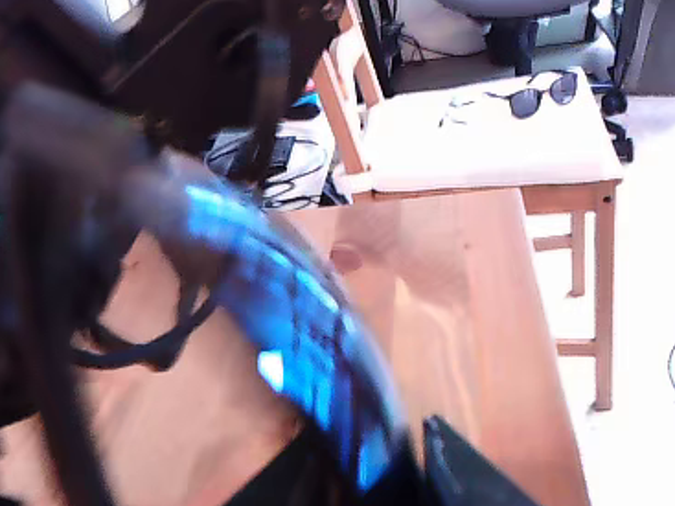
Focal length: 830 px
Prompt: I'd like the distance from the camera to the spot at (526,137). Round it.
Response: It's about 1.30 m away.

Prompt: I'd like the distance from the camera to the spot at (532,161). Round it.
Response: It's about 1.23 m away.

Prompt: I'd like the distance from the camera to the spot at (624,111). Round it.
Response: It's about 2.70 m away.

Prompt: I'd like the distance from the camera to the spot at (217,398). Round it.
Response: It's about 0.44 m away.

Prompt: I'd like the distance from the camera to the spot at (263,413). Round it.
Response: It's about 0.42 m away.

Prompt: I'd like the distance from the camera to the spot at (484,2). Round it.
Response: It's about 2.56 m away.

